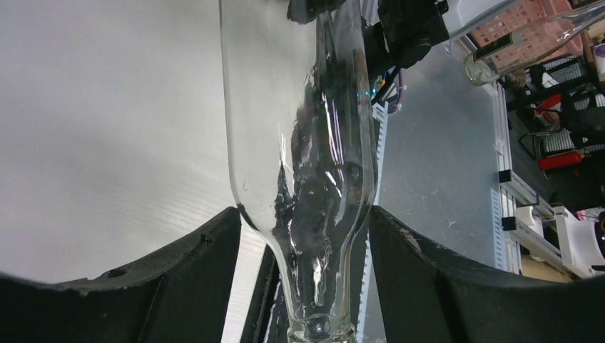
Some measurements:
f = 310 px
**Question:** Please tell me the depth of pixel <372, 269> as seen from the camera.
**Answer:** 38.9 cm

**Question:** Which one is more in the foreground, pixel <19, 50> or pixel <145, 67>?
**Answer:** pixel <19, 50>

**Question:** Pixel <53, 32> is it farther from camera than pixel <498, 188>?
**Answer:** no

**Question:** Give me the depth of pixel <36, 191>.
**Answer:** 21.6 cm

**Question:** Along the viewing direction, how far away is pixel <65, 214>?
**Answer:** 22.2 cm

